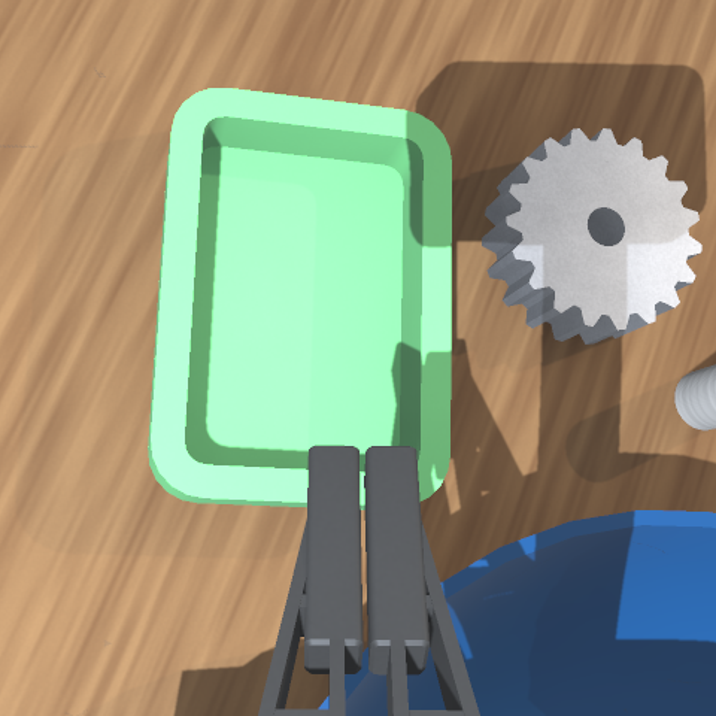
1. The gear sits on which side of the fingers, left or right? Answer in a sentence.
Relative to my fingers, the gear is on my right.
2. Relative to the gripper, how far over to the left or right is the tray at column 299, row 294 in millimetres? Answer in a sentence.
Laterally, the tray lies away from the gripper tips by 12 millimetres left.
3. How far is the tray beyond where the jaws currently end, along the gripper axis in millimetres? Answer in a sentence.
The tray lies ahead of the gripper tips, along the gripper axis, by 91 millimetres.
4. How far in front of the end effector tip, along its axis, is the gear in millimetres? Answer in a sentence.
The remaining forward travel before the fingers are even with the gear is 100 millimetres.
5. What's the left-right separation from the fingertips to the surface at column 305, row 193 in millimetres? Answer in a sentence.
Seen from the wrist camera, the surface at column 305, row 193 is offset from the fingertips by 11 millimetres left.
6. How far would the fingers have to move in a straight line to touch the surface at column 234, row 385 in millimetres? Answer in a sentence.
The surface at column 234, row 385 sits 99 millimetres from the gripper's fingertips.
